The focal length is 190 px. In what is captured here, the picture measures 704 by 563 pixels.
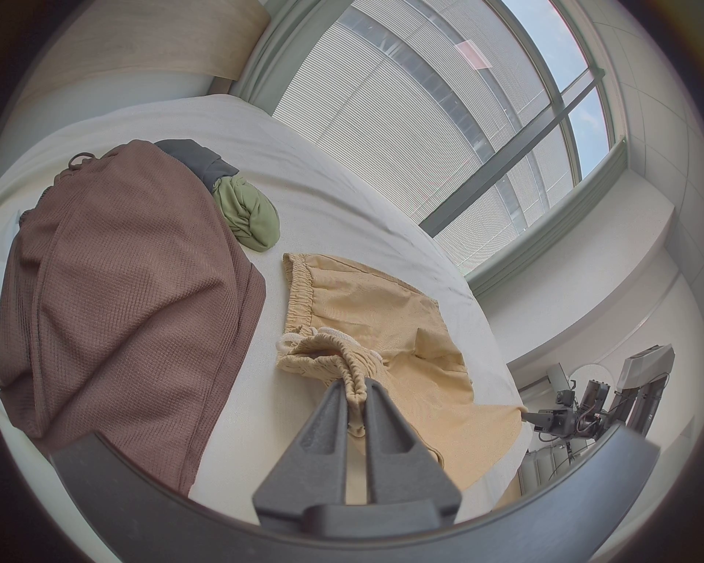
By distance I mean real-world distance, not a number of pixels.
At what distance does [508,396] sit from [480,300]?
1491 millimetres

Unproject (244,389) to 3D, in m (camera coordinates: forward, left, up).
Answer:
(0.148, 0.101, -0.100)

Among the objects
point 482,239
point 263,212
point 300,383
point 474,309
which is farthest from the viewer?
point 482,239

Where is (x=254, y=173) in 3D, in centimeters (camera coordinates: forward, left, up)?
(34.1, 20.6, 22.9)

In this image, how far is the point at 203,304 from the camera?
0.456 ft

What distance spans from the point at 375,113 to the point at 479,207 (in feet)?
3.388

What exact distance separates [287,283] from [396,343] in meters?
0.175

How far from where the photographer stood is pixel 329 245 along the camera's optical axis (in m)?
0.375

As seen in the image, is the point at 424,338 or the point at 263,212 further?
the point at 424,338

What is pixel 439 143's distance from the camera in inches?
39.77

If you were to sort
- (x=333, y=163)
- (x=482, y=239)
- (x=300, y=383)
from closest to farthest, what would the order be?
(x=300, y=383)
(x=333, y=163)
(x=482, y=239)

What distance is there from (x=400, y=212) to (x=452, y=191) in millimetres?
528

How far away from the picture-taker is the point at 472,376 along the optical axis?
443 mm

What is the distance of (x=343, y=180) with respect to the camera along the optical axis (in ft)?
2.474

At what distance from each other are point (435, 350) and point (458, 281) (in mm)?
947

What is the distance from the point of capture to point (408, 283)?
520 mm

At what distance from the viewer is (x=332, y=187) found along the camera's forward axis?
58.8 centimetres

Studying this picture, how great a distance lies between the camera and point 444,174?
1.168 meters

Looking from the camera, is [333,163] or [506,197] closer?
[333,163]

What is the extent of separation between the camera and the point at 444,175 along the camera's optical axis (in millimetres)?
1172

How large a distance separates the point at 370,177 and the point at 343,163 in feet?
0.664

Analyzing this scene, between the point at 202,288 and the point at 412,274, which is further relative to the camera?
the point at 412,274

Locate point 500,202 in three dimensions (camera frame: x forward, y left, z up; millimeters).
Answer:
(1234, -1212, 655)
